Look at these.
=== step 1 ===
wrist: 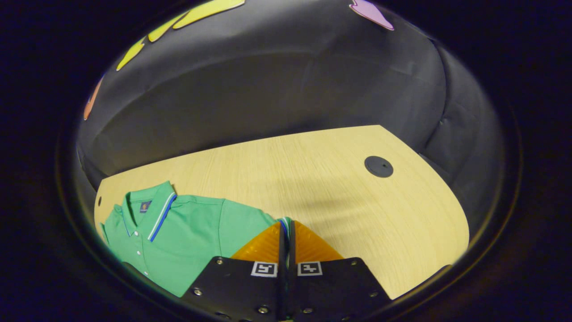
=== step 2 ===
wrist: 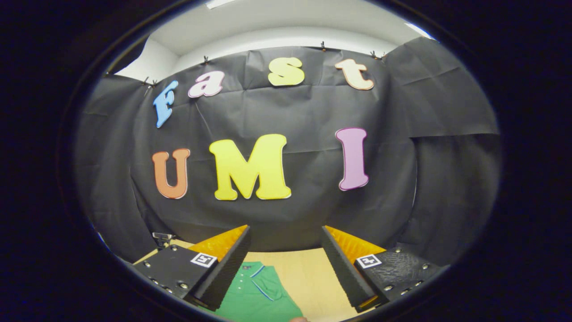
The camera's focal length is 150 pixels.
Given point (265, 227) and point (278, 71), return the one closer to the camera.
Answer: Point (265, 227)
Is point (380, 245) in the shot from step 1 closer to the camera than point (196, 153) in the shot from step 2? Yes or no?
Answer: Yes
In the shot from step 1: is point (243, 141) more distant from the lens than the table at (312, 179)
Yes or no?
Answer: Yes
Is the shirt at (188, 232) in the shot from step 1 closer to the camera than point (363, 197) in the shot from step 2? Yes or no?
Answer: Yes
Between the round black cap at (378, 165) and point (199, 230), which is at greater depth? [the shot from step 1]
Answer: The round black cap at (378, 165)
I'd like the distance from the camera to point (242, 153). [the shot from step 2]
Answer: About 63 centimeters
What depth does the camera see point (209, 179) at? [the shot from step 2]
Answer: About 62 centimeters
